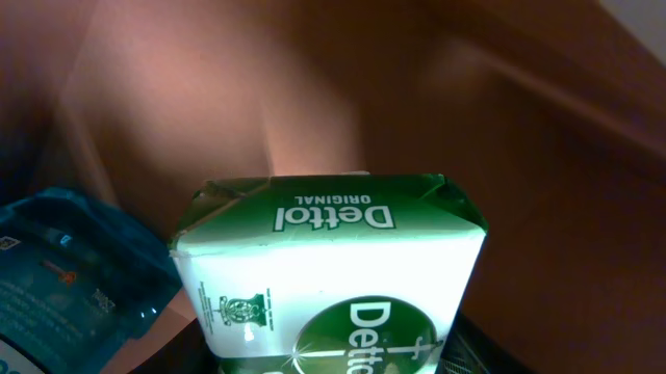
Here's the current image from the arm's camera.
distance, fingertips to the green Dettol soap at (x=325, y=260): 4.4 centimeters
